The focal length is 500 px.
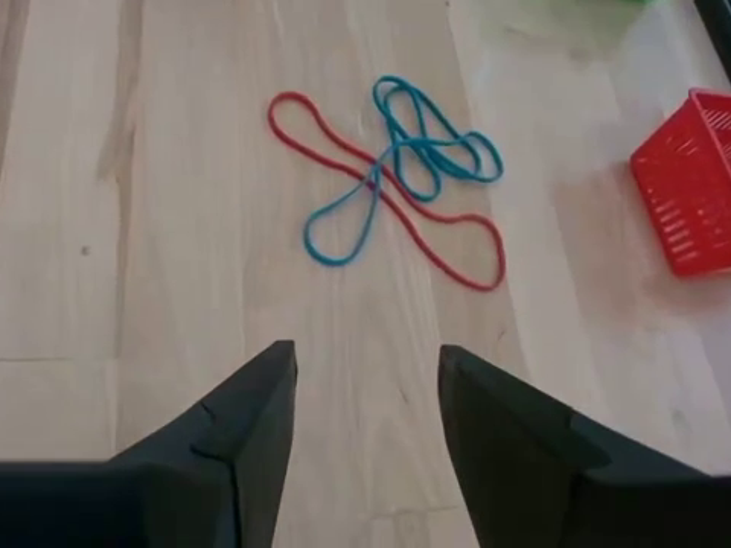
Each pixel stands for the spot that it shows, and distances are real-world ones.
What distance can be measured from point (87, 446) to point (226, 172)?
0.124 meters

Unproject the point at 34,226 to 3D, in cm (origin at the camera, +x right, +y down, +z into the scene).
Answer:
(-12.6, -1.8, 17.6)

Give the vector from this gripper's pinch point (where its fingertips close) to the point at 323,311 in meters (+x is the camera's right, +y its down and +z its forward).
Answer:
(-0.020, -0.003, 0.106)

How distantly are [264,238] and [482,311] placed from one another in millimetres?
114

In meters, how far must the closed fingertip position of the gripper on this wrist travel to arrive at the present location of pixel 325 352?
0.102

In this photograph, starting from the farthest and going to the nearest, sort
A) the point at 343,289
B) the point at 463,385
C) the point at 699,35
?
the point at 699,35
the point at 343,289
the point at 463,385

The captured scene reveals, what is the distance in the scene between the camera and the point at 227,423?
66 mm

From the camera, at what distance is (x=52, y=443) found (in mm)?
155

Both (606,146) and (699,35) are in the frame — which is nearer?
(606,146)

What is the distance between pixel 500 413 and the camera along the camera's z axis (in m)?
0.078

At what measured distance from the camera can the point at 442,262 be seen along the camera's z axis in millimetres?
251

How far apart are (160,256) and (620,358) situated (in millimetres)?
245

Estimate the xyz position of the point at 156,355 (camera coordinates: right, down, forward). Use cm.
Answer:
(-7.9, 3.1, 17.9)

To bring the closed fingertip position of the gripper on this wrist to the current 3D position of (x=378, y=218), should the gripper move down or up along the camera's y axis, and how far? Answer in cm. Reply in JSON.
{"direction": "up", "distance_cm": 4.6}

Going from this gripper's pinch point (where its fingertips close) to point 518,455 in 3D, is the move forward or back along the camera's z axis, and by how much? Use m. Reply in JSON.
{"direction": "back", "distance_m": 0.036}

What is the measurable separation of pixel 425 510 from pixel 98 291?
15.6 centimetres

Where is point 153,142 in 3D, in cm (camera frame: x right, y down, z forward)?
(-9.3, -5.8, 20.9)

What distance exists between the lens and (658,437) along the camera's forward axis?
0.893 feet

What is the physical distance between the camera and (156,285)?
188mm

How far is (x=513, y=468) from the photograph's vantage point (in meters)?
0.075

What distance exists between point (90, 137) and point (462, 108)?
0.207 m

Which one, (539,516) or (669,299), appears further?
(669,299)

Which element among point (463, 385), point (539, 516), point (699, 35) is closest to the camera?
point (539, 516)

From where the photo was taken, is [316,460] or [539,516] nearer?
[539,516]

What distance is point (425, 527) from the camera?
200mm

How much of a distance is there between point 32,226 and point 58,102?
58 millimetres

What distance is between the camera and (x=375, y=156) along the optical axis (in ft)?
0.852
